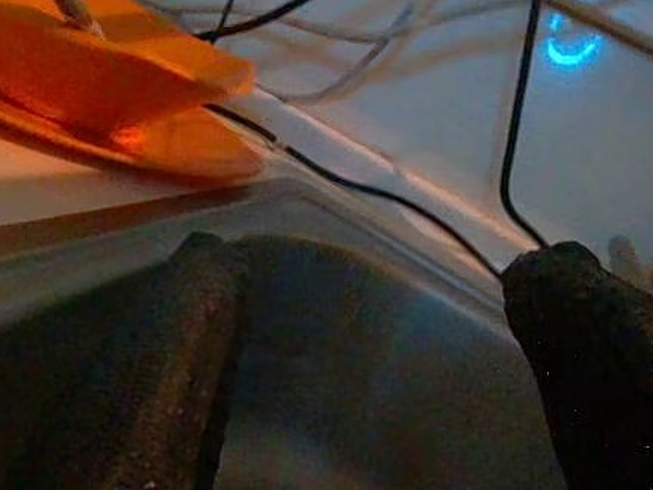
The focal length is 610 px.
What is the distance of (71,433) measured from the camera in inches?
2.41

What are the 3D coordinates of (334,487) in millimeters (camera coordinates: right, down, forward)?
(6, 164, 419)

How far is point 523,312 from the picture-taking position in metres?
0.097

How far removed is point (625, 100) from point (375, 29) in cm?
19.2

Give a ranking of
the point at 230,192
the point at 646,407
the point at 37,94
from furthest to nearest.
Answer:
the point at 230,192
the point at 37,94
the point at 646,407

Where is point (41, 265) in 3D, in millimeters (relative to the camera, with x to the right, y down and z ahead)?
(-99, 7, 213)

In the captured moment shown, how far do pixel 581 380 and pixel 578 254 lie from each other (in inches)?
0.89

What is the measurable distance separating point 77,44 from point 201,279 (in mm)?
215

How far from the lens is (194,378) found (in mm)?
70

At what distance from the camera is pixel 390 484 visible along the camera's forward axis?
1.372 ft

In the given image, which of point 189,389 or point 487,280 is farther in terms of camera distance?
point 487,280

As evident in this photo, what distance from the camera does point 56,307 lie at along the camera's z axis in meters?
0.206

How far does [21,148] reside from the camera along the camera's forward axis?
28.3 centimetres

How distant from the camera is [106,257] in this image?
240 millimetres

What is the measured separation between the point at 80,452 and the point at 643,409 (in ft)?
0.194

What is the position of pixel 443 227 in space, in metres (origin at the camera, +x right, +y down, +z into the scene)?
(0.092, -0.014, 0.470)

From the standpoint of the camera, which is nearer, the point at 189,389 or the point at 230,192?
the point at 189,389

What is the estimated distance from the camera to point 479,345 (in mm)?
390

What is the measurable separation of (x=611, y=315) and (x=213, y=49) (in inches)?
14.91

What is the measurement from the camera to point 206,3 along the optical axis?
1.633 ft

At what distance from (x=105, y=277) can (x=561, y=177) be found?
1.124ft

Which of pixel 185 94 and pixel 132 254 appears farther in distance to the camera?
pixel 185 94

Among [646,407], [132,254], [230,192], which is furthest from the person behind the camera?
[230,192]
